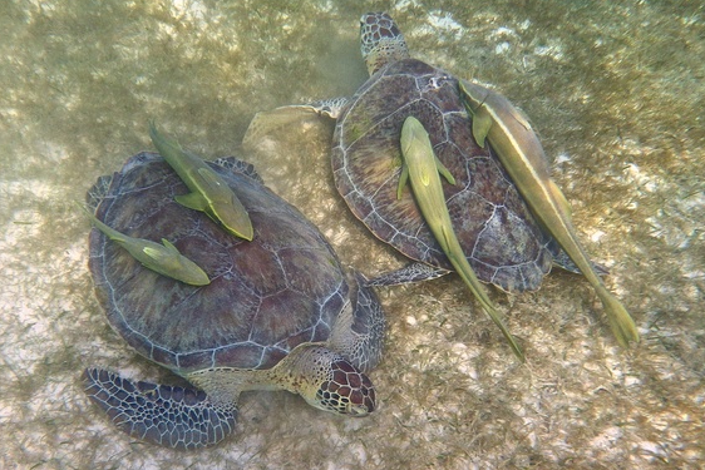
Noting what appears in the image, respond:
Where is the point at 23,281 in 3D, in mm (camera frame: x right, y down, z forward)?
(-2523, 355, 2919)

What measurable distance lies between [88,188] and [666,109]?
538 centimetres

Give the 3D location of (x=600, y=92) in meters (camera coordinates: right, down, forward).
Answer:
(2.50, -1.44, 3.98)

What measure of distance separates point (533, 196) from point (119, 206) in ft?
10.4

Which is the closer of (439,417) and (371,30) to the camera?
(439,417)

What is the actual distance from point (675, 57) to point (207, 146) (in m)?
4.82

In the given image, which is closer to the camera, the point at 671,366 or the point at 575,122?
the point at 671,366

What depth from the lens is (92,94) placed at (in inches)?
146

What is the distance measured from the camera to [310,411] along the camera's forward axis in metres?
2.70

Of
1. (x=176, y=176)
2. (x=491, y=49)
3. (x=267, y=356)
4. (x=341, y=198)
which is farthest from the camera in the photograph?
(x=491, y=49)

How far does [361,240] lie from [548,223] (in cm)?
150

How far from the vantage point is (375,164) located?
3.39 m

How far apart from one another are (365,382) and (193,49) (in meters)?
3.79

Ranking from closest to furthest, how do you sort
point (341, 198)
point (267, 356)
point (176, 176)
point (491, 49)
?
1. point (267, 356)
2. point (176, 176)
3. point (341, 198)
4. point (491, 49)

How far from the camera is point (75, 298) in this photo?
9.53 ft

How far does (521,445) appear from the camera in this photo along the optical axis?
239 cm

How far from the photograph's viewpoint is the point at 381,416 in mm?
2595

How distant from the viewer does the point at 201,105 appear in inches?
153

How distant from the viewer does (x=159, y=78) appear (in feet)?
12.8

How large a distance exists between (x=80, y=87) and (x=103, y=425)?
313 cm

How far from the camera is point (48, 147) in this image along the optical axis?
3.50 metres

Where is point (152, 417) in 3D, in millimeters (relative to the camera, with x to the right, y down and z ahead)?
(-1261, 1153, 2421)

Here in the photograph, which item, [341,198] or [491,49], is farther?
[491,49]
